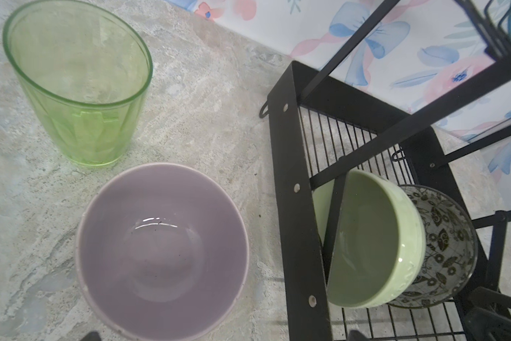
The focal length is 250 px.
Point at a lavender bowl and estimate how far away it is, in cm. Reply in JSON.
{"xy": [162, 248], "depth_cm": 21.6}
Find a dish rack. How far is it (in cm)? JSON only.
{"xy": [314, 133], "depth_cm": 37.1}
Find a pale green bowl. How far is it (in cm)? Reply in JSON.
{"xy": [381, 241], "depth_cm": 19.3}
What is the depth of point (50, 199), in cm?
20.1
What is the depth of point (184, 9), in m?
0.367
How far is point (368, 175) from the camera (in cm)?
20.2
